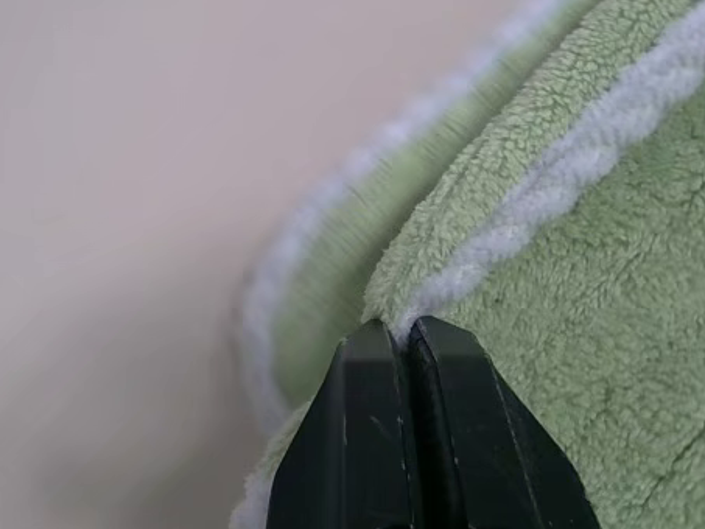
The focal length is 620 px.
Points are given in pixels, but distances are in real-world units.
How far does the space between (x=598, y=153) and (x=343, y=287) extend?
0.156 feet

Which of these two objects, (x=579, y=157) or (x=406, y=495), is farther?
(x=579, y=157)

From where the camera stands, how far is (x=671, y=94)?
0.103 m

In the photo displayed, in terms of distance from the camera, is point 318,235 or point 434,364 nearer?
point 434,364

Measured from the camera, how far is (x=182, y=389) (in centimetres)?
12.3

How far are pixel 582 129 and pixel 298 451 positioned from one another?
69mm

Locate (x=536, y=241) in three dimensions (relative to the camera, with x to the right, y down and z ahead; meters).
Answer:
(0.030, -0.004, 0.101)

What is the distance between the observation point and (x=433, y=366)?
0.076m

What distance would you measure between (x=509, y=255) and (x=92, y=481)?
0.094 meters

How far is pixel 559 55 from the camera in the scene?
0.104 meters

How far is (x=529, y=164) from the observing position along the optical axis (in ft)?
0.324

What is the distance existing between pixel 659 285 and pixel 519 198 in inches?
1.12

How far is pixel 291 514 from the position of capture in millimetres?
59

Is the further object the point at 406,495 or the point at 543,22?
the point at 543,22

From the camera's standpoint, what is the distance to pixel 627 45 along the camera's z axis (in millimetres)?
103

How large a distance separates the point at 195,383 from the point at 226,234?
0.105 ft

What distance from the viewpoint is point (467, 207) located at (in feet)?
0.316

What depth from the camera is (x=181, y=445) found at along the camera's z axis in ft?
0.390

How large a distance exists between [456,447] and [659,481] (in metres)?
0.047

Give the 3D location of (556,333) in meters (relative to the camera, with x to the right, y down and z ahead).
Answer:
(0.033, 0.011, 0.100)

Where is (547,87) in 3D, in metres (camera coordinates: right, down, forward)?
(0.032, -0.029, 0.101)
